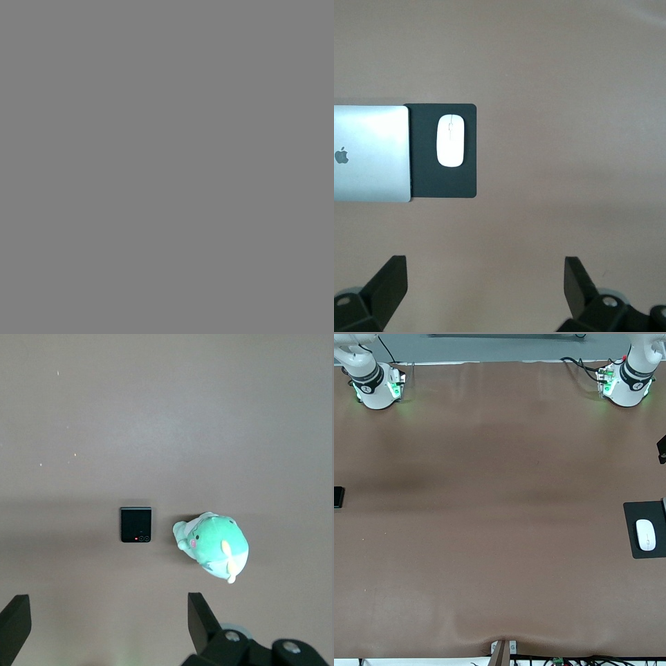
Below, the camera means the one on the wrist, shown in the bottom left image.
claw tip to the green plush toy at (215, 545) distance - 336 mm
